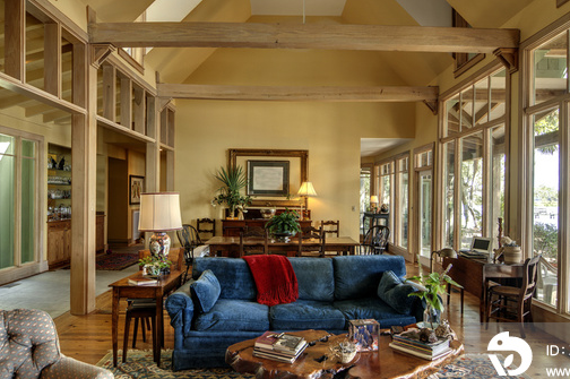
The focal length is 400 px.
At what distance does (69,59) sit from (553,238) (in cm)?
683

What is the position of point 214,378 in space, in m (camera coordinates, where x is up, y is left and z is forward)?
(-1.50, 0.56, 3.18)

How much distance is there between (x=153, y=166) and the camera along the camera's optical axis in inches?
295

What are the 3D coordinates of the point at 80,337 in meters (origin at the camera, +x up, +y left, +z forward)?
(-1.47, 2.03, 3.98)

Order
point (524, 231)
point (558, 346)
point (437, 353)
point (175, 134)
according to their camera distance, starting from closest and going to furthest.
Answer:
point (437, 353) < point (558, 346) < point (524, 231) < point (175, 134)

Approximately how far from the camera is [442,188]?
7436 millimetres

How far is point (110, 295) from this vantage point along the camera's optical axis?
5.66m

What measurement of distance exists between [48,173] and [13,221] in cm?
162

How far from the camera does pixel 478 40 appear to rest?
187 inches

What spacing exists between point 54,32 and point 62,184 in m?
5.32

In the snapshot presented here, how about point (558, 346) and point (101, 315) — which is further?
point (101, 315)

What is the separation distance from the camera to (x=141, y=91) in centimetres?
694

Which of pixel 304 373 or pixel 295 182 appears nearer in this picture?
pixel 304 373

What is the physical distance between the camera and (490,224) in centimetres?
570

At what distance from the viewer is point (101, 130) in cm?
972

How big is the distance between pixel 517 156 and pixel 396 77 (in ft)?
16.5

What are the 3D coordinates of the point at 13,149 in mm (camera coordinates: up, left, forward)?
(677, 4648, 6858)

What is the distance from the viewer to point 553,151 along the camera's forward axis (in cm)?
429

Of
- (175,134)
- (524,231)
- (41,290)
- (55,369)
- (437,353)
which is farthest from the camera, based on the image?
(175,134)

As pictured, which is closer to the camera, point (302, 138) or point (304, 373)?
point (304, 373)

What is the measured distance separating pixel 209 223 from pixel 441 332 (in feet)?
23.4

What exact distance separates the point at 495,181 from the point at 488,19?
222cm

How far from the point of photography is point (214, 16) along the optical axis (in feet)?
24.7
